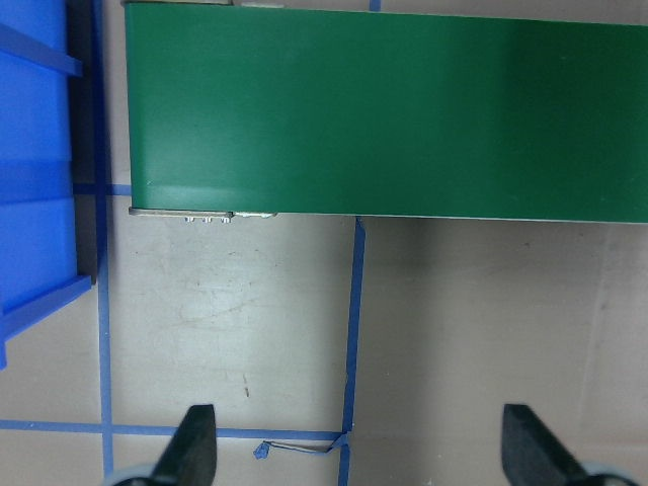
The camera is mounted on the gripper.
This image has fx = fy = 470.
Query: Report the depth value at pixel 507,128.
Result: approx. 0.364m
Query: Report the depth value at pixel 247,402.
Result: approx. 0.470m
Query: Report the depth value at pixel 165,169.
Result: approx. 0.360m
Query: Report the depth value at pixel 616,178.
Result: approx. 0.371m
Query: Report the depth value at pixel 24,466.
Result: approx. 0.474m
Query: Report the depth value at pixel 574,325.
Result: approx. 0.465m
